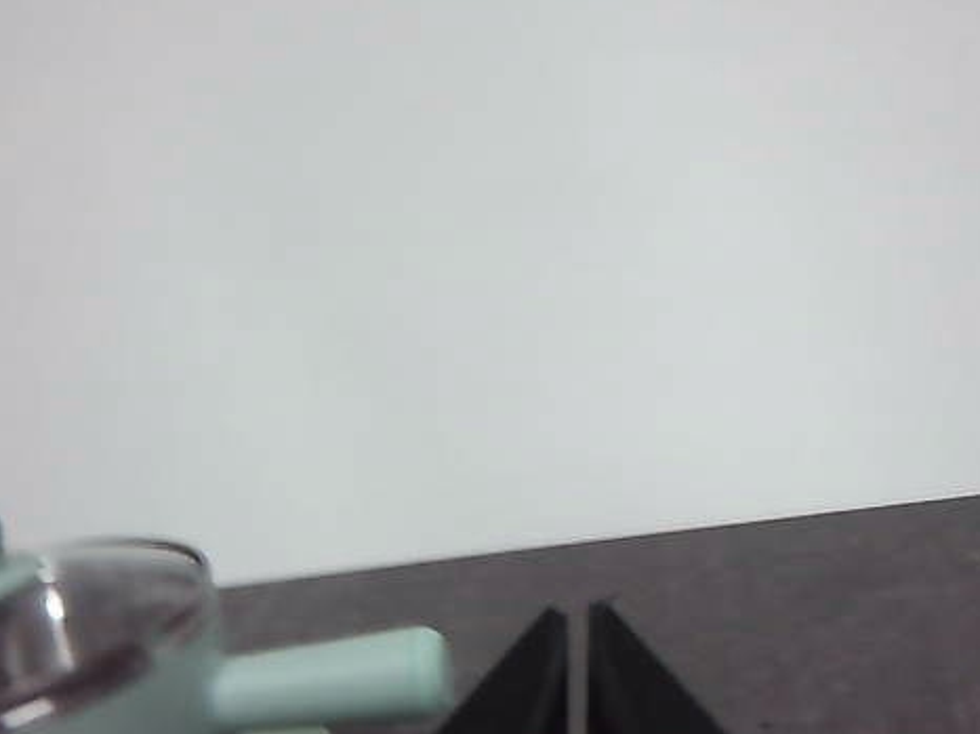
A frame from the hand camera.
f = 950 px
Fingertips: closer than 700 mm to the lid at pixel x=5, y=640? yes
